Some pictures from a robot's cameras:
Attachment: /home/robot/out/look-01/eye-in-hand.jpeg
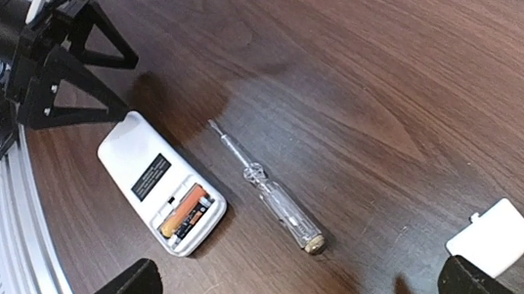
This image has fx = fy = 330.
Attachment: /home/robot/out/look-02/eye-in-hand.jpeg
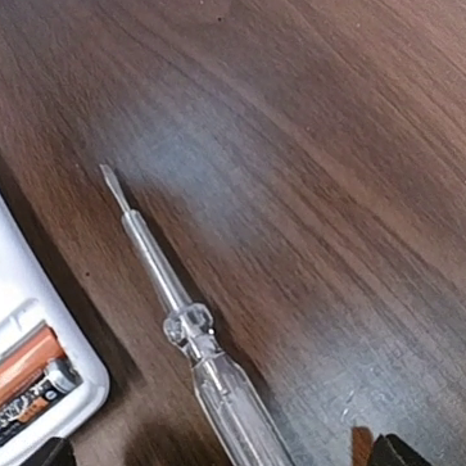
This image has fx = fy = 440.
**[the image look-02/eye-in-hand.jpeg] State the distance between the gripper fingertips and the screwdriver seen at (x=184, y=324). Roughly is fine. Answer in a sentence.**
The gap between the jaw tips and the screwdriver seen at (x=184, y=324) is about 4 centimetres.

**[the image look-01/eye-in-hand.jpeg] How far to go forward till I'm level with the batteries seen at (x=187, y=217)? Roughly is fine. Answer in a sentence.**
In the gripper's forward direction, the gap from the tips to the batteries seen at (x=187, y=217) measures 9 centimetres.

